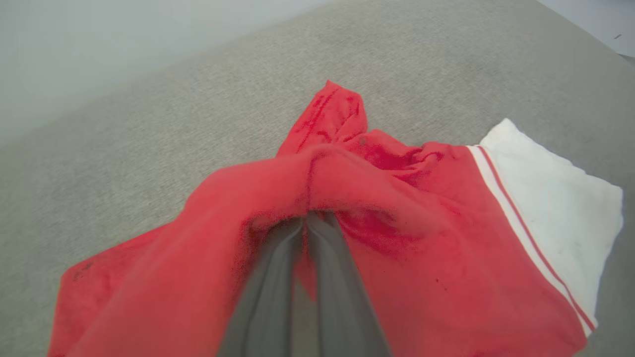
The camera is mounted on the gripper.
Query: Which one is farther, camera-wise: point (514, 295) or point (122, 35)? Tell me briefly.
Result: Point (122, 35) sits farther back.
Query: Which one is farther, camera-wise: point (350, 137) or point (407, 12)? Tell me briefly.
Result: Point (407, 12) sits farther back.
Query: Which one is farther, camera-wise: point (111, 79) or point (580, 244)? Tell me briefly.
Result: Point (111, 79) sits farther back.
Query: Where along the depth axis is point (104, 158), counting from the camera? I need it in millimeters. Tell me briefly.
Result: That's 212 mm.
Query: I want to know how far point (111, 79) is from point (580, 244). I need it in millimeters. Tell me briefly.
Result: They're about 641 mm apart.
